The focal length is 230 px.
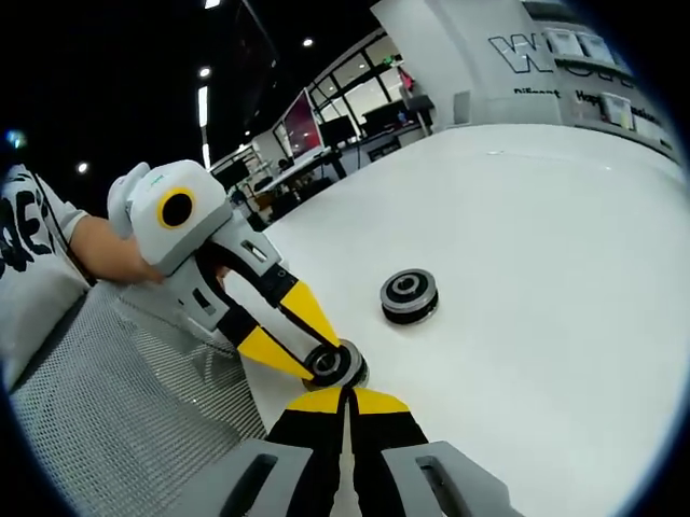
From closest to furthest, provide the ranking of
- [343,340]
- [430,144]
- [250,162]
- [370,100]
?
1. [343,340]
2. [430,144]
3. [370,100]
4. [250,162]

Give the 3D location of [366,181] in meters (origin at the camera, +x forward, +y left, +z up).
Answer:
(0.572, -0.048, 0.249)

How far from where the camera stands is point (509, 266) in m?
0.153

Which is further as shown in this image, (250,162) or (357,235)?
(250,162)

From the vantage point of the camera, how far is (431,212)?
278mm

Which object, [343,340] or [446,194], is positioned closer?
[343,340]

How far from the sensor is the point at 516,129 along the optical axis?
0.522 meters

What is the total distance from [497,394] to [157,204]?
0.212 metres

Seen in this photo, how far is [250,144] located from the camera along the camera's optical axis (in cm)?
427.6

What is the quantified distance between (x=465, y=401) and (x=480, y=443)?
2.7 centimetres

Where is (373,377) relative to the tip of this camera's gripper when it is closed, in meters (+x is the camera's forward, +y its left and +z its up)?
(0.012, -0.013, -0.006)

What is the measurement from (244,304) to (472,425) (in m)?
0.308

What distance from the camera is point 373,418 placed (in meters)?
0.073

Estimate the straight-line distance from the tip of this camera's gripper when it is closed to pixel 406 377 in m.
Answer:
0.033

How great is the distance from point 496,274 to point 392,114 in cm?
300.0

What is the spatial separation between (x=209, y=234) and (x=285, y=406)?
134 millimetres

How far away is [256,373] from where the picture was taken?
7.21 inches

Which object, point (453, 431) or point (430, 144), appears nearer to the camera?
point (453, 431)

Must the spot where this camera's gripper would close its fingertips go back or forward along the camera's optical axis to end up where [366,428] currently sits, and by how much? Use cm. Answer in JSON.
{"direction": "back", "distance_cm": 5.9}

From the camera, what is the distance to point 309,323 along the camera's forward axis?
13.9 centimetres

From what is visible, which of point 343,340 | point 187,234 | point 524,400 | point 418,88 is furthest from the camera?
point 418,88

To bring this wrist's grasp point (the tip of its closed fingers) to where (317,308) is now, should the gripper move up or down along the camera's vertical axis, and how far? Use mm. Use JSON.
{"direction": "up", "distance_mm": 40}

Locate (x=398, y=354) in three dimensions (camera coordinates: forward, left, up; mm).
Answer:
(143, -34, -54)

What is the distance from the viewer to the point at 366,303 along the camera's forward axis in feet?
0.650

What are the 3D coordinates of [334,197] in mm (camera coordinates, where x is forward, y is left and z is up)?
(562, 34, 198)

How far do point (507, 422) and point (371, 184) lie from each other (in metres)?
0.532

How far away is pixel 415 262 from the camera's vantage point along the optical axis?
0.213 meters
